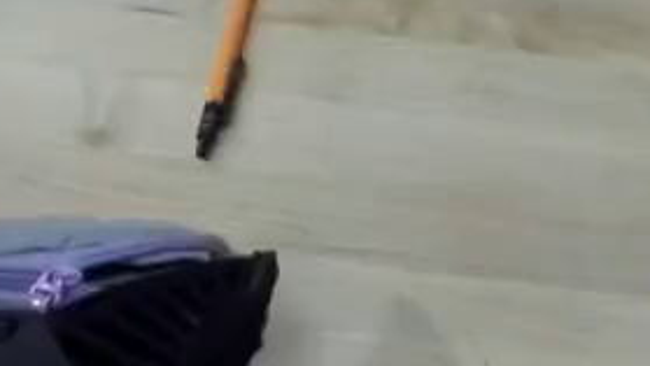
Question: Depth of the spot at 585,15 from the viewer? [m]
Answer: 0.482

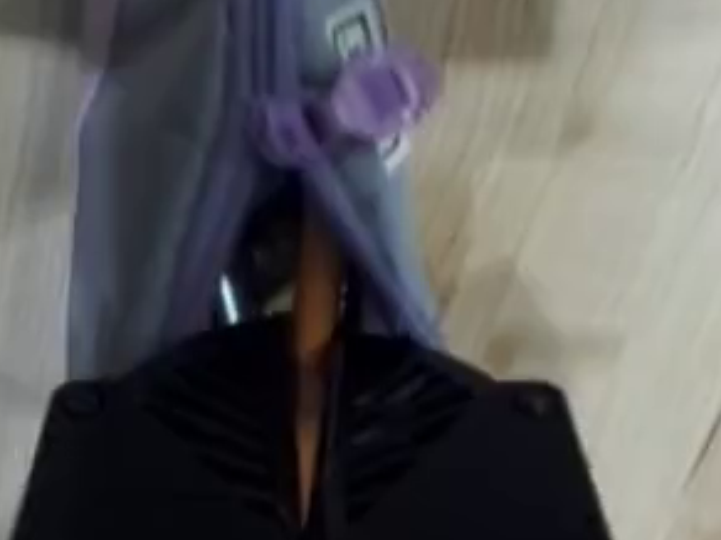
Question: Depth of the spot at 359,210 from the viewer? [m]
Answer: 0.184

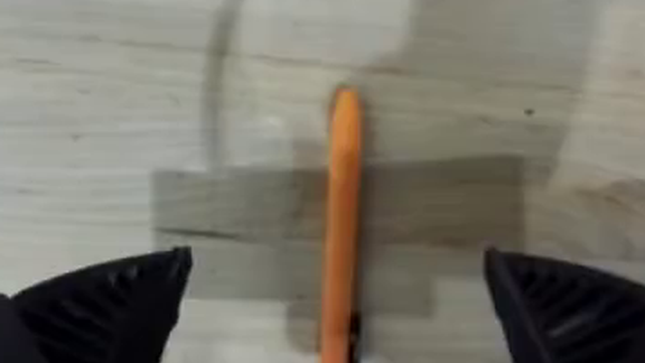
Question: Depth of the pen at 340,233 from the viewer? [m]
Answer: 0.233

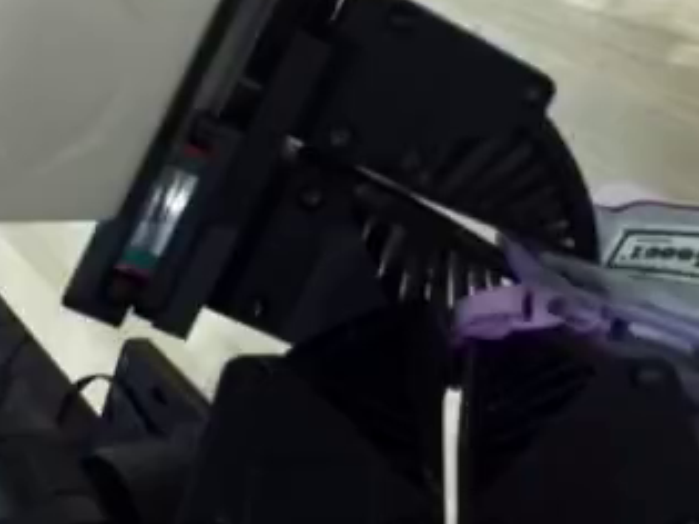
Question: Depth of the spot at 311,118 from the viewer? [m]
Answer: 0.177

